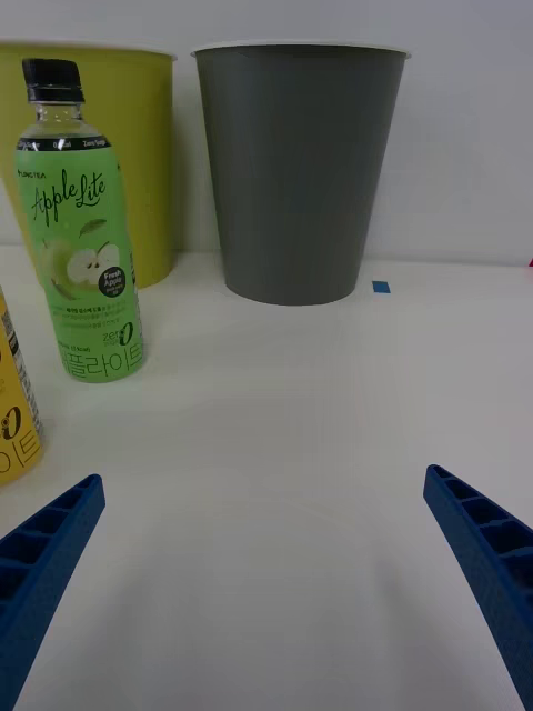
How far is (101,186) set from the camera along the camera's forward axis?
0.268m

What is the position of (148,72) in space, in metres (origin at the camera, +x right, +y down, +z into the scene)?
(-0.107, -0.259, 0.394)

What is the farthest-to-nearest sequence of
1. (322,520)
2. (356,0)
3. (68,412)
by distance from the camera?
(356,0) → (68,412) → (322,520)

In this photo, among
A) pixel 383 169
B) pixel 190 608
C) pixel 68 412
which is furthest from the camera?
pixel 383 169

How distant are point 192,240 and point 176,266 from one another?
0.063 m

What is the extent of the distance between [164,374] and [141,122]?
0.249 m

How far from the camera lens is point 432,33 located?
18.37 inches

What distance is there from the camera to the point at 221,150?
40.6 cm

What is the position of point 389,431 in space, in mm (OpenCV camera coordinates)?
(82, 50, 287)

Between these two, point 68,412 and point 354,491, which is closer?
point 354,491

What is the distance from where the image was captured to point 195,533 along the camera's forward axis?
21.6 cm

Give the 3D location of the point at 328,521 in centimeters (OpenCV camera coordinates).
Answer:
(3.3, 8.5, 22.4)

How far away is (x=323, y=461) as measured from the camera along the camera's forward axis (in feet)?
0.860

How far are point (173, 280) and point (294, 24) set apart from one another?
31.0 cm

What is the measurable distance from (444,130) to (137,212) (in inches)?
14.69

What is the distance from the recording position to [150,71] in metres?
0.395

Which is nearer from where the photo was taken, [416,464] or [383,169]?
[416,464]

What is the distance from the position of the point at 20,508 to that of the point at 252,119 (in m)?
0.337

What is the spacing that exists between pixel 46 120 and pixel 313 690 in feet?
1.019

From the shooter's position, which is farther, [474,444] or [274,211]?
[274,211]

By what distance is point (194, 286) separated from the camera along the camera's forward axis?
0.505 m

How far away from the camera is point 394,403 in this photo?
0.314 metres

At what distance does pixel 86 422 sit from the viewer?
289mm
